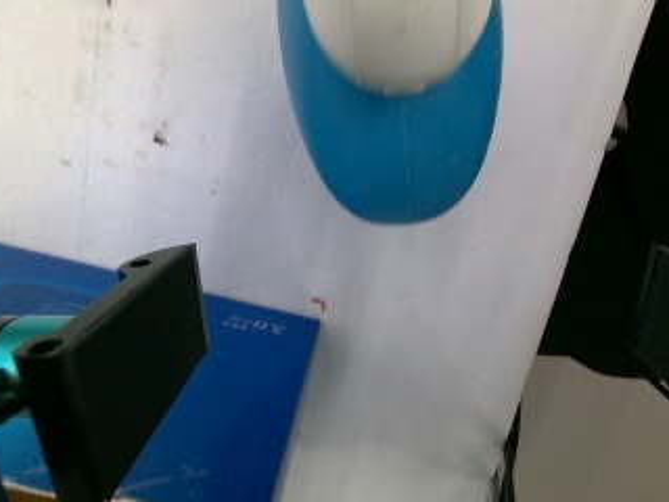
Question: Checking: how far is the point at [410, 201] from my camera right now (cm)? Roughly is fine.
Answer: roughly 11 centimeters

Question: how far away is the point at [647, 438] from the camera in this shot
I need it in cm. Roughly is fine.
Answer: roughly 101 centimeters

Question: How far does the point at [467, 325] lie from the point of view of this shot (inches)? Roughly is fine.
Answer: roughly 11 inches

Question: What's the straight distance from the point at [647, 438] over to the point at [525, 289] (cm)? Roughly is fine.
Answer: roughly 105 centimeters

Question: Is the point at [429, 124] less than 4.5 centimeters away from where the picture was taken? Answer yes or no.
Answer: no

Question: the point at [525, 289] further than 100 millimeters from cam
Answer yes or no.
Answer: yes

